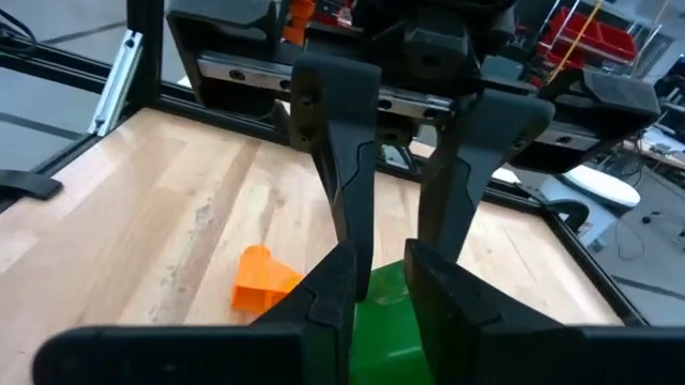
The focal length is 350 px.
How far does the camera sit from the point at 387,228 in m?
0.476

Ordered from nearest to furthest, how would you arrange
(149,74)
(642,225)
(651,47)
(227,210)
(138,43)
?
(227,210), (138,43), (149,74), (642,225), (651,47)

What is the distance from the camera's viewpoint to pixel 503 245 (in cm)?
53.4

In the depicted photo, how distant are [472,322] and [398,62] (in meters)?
0.104

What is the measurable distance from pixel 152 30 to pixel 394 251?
0.444 metres

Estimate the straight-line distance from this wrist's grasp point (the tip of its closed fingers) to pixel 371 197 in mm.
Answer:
20

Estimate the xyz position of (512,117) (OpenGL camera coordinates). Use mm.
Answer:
(59, 28, -122)

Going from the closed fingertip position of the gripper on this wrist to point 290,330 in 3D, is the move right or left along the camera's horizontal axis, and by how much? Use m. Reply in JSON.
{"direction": "left", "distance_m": 0.016}

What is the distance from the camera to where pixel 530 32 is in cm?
429.4

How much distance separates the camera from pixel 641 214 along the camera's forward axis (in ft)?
11.445

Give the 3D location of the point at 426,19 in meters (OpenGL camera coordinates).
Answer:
(0.029, 0.062, -0.122)

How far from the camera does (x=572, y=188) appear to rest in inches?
71.83

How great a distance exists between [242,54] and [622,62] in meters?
5.567

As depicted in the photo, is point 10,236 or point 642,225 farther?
point 642,225

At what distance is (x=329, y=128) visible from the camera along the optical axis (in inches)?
4.75

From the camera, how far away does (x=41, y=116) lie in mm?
1734

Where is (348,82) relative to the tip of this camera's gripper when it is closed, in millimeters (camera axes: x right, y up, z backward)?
(-9, 56, -6)

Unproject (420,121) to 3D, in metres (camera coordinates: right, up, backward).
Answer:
(0.034, 0.033, -0.156)

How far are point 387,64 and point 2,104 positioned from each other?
2361 millimetres

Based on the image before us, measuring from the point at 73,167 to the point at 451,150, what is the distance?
0.421 metres

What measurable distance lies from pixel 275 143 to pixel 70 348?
550 millimetres

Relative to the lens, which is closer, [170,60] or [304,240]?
[304,240]

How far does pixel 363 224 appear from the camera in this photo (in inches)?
4.54

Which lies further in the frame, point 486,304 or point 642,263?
point 642,263

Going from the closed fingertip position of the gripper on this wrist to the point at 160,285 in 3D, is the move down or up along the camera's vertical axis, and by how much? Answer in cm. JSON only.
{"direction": "down", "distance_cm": 6.0}

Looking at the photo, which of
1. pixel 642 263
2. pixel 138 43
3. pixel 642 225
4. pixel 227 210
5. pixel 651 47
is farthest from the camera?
pixel 651 47

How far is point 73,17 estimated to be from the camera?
106.73 inches
